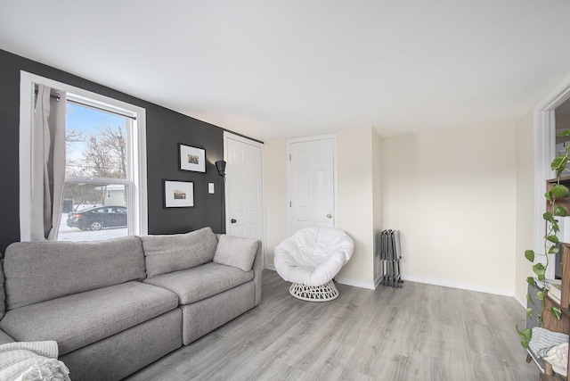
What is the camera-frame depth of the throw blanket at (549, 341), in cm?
153.8
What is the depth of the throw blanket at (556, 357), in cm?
144.7
